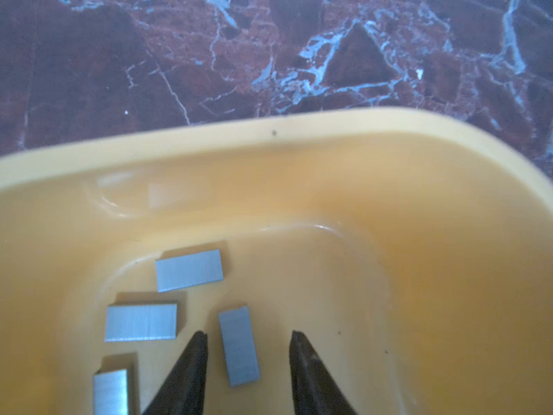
Estimate depth: the point at (260,242). Give it in cm. Answer: 10.7 cm
Depth of the yellow oval plastic tray seen at (246,132) from the viewer (cm)? Answer: 4.8 cm
More than 5 cm between the camera and the staples seen at (238,345)? True or false? Answer: true
Is the point at (58,24) farther from the camera than the point at (468,114), or is it the other way around? Answer: the point at (468,114)
Is the point at (25,73) in excess of 6 cm from the lens? True or false? Answer: true
the camera and the point at (403,88) more than 20 cm apart? True or false? Answer: false
